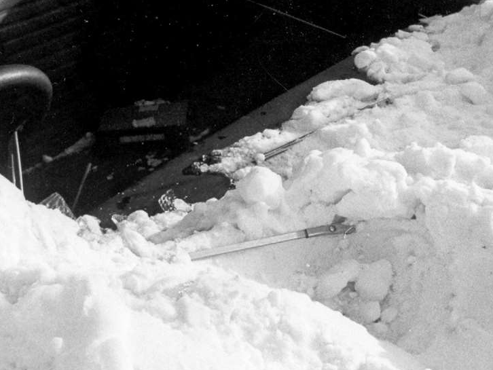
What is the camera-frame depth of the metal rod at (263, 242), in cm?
179.9
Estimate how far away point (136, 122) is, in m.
2.955
